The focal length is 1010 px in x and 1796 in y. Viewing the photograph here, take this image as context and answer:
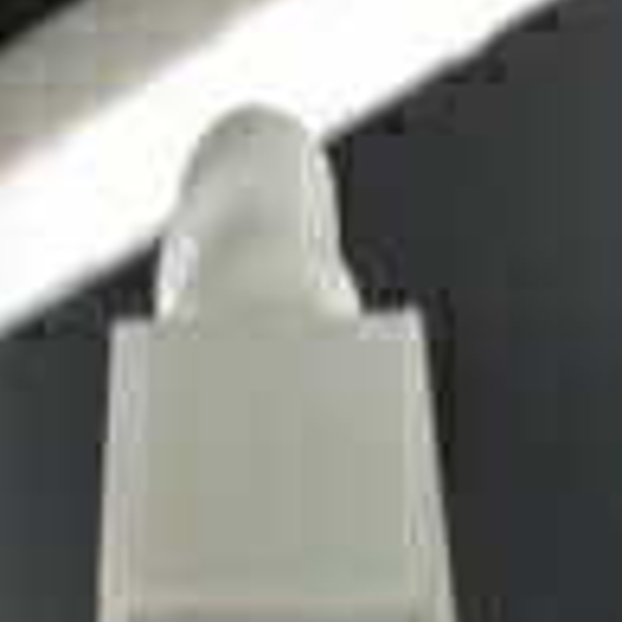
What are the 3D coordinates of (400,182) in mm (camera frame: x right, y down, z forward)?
(22, -18, 261)

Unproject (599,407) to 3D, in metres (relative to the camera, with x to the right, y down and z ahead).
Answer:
(0.081, 0.016, 0.297)

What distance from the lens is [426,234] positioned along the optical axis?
26.8cm

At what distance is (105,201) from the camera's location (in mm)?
216

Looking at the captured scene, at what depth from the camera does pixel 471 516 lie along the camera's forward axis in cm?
30.5

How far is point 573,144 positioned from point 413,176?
40 millimetres

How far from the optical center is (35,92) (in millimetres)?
219

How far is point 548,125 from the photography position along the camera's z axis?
10.32 inches

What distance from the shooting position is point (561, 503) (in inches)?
12.11

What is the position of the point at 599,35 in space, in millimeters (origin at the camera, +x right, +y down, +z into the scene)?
(69, -37, 256)

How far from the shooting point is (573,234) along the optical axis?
0.902 feet

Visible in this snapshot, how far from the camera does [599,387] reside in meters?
0.294

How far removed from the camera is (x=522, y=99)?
10.16 inches
